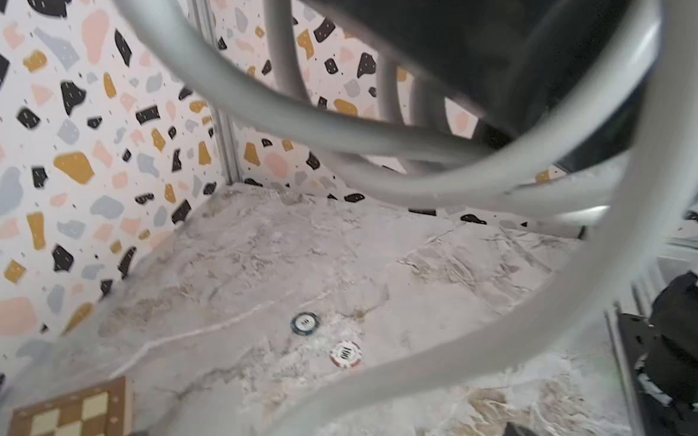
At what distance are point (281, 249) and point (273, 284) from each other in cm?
8.3

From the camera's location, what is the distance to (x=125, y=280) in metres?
0.649

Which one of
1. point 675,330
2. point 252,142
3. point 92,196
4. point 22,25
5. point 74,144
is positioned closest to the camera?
point 675,330

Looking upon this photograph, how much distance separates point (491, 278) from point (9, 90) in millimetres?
705

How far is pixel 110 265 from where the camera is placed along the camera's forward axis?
641 millimetres

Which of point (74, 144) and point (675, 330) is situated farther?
point (74, 144)

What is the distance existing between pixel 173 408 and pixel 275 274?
0.782 ft

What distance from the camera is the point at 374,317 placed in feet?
1.889

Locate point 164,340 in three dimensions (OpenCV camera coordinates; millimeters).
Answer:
(-260, 162, 545)

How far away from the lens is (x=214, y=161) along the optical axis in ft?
2.885

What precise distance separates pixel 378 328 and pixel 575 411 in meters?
0.245

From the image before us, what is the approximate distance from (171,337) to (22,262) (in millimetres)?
216

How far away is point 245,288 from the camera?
0.625 meters

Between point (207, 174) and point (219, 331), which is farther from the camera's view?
point (207, 174)

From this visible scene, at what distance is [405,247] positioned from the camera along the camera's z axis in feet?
2.289

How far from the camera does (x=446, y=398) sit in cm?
47.7

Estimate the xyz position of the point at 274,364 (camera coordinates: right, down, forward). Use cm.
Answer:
(-9.8, 18.0, 51.4)

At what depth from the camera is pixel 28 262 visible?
517 mm

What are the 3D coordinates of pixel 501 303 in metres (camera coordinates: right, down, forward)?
(0.221, 0.119, 0.593)

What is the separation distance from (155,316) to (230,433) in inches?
8.85

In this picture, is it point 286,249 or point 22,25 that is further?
point 286,249

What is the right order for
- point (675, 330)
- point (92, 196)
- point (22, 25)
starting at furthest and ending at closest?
1. point (92, 196)
2. point (22, 25)
3. point (675, 330)

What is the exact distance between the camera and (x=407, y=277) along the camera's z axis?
0.640m
